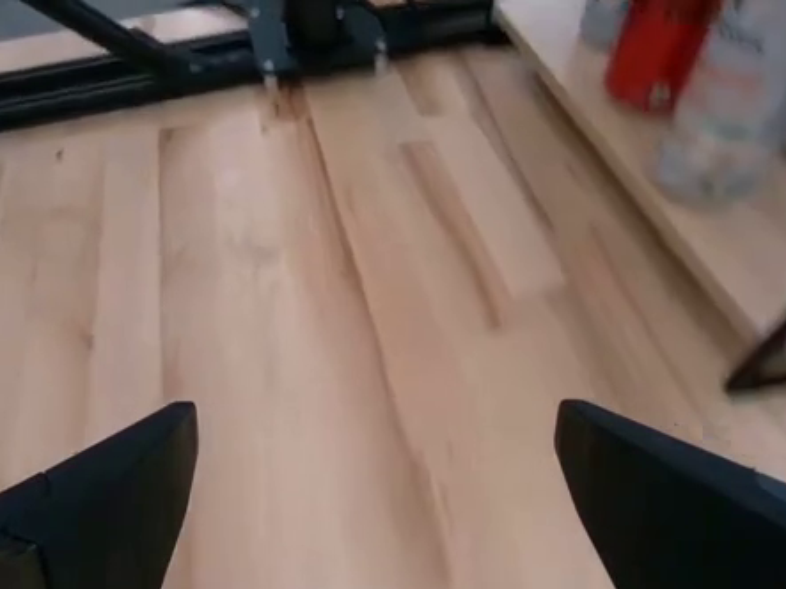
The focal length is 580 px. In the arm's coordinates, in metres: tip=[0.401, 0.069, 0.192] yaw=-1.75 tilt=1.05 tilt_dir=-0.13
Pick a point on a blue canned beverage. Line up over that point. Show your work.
Blue canned beverage: pixel (778, 41)
Where the gripper would land: below the picture
Error right in the picture ≈ 0.198 m
Error up in the picture ≈ 0.219 m
Picture right, in the arm's axes = (cos(yaw), sin(yaw)) = (cos(-1.75), sin(-1.75)) = (-0.178, -0.984)
Picture up, in the arm's axes = (-sin(yaw), cos(yaw)) = (0.984, -0.178)
Move = error right × picture right + error up × picture up = 0.198 × (-0.178, -0.984) + 0.219 × (0.984, -0.178) = (0.180, -0.234) m
New position = tip + move = (0.401, 0.069) + (0.180, -0.234) = (0.581, -0.165) m
Length of the move = √(0.180² + (-0.234)²) = 0.295 m
Lined up before moving (within 0.02 m)? 0.295 ≥ 0.02, so no
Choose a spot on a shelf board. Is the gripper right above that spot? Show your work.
Shelf board: pixel (756, 247)
Where the gripper would land: below the picture
Error right in the picture ≈ 0.225 m
Error up in the picture ≈ 0.188 m
Picture right, in the arm's axes = (cos(yaw), sin(yaw)) = (cos(-1.75), sin(-1.75)) = (-0.178, -0.984)
Picture up, in the arm's axes = (-sin(yaw), cos(yaw)) = (0.984, -0.178)
Move = error right × picture right + error up × picture up = 0.225 × (-0.178, -0.984) + 0.188 × (0.984, -0.178) = (0.145, -0.255) m
New position = tip + move = (0.401, 0.069) + (0.145, -0.255) = (0.546, -0.186) m
Length of the move = √(0.145² + (-0.255)²) = 0.293 m
Lined up (within 0.02 m)? 0.293 ≥ 0.02, so no
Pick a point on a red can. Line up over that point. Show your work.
Red can: pixel (650, 71)
Where the gripper would land: below the picture
Error right in the picture ≈ 0.196 m
Error up in the picture ≈ 0.318 m
Picture right, in the arm's axes = (cos(yaw), sin(yaw)) = (cos(-1.75), sin(-1.75)) = (-0.178, -0.984)
Picture up, in the arm's axes = (-sin(yaw), cos(yaw)) = (0.984, -0.178)
Move = error right × picture right + error up × picture up = 0.196 × (-0.178, -0.984) + 0.318 × (0.984, -0.178) = (0.278, -0.249) m
New position = tip + move = (0.401, 0.069) + (0.278, -0.249) = (0.679, -0.180) m
Length of the move = √(0.278² + (-0.249)²) = 0.373 m
Lined up before moving (within 0.02 m)? 0.373 ≥ 0.02, so no
